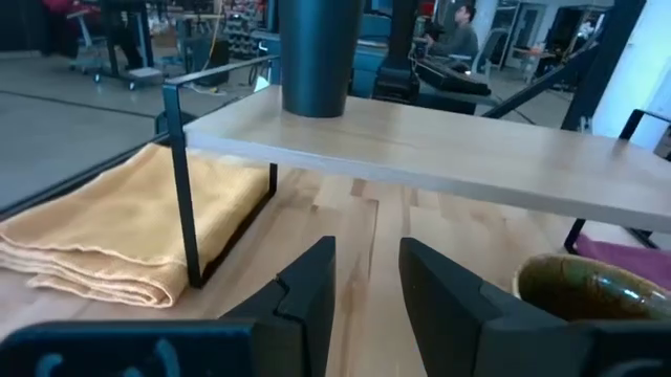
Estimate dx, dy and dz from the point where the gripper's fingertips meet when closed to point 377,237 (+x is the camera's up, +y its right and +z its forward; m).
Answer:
(-0.037, 0.038, 0.306)

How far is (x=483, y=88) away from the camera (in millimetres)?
995

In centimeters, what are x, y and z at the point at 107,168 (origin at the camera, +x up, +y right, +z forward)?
(3.1, -30.4, 44.3)

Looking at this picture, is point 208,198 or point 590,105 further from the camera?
point 590,105

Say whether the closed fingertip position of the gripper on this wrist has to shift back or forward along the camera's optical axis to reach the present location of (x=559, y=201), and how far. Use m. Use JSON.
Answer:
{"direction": "forward", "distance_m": 0.112}

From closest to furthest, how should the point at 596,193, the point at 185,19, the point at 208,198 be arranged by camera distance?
the point at 596,193 → the point at 208,198 → the point at 185,19

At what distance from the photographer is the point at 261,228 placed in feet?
1.33

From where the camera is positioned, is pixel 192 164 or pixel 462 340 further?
pixel 192 164

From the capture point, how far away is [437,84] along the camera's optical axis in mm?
1011

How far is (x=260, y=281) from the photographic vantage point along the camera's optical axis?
1.090 feet

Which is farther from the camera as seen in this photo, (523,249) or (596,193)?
(523,249)

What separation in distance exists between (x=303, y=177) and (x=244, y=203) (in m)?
0.13

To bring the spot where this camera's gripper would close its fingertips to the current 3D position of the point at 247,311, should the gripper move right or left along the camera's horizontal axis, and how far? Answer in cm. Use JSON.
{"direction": "left", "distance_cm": 2.7}

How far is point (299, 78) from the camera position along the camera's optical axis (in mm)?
298

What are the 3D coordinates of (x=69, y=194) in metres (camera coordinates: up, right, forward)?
(-0.003, -0.293, 0.366)

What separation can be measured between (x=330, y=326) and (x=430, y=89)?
1.03 metres

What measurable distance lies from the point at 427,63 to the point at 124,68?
11.393ft

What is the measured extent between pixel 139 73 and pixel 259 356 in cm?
396.1

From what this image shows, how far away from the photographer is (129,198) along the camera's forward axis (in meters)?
0.39

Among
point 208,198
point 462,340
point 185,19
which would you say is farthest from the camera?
point 185,19

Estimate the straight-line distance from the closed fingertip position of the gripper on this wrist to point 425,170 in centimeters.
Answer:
13.8

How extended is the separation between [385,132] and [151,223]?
263mm

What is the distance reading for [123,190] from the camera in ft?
1.31

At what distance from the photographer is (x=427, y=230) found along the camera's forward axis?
43.8 centimetres

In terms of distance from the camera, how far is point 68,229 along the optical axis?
0.33 m

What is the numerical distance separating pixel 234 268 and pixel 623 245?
504 mm

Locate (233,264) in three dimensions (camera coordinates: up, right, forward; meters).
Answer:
(-0.075, -0.108, 0.347)
